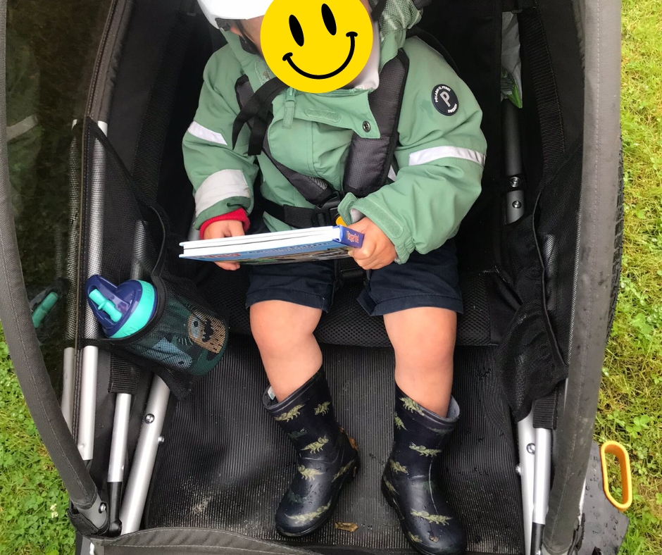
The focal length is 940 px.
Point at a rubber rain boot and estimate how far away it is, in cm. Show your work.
Location: (312, 456)
Edges: (310, 532), (320, 369)
Size in the image = sqrt((320 - 310)^2 + (532 - 369)^2) = 163 px
Actual size ≈ 18.4 cm
Depth = focal length * actual size / size in the image = 940 * 18.4 / 163 = 106.1 cm
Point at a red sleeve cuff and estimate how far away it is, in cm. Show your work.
Location: (227, 216)
Edges: (200, 226), (247, 215)
Size in the image = sqrt((247 - 200)^2 + (226 - 215)^2) = 48 px
Actual size ≈ 5.6 cm
Depth = focal length * actual size / size in the image = 940 * 5.6 / 48 = 109.7 cm
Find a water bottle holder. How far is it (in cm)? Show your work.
Location: (147, 260)
Edges: (86, 121), (191, 387)
Size in the image = sqrt((191 - 86)^2 + (387 - 121)^2) = 286 px
Actual size ≈ 31.2 cm
Depth = focal length * actual size / size in the image = 940 * 31.2 / 286 = 102.5 cm
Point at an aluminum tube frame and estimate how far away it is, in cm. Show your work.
Location: (89, 316)
Edges: (84, 460), (101, 122)
Size in the image = sqrt((101 - 84)^2 + (460 - 122)^2) = 338 px
Actual size ≈ 35.7 cm
Depth = focal length * actual size / size in the image = 940 * 35.7 / 338 = 99.3 cm
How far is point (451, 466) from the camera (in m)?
1.077
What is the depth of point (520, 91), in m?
1.113
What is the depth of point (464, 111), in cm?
100.1
